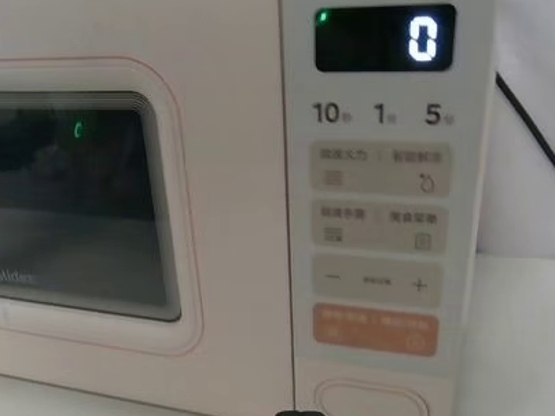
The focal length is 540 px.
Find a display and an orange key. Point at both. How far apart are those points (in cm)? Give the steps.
Display: pixel (385, 39), depth ≈ 20.6 cm
Orange key: pixel (374, 330), depth ≈ 26.0 cm
Gap across the image ≈ 12.0 cm
Depth gap = 26.0 - 20.6 = 5.4 cm
Straight-line distance = √(gap across the image² + depth gap²) = √(12.0² + 5.4²) = 13.2 cm
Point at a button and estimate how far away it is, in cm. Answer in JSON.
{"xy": [371, 404], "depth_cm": 27.8}
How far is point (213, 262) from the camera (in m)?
0.272
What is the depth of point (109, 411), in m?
0.344
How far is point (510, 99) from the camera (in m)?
0.472
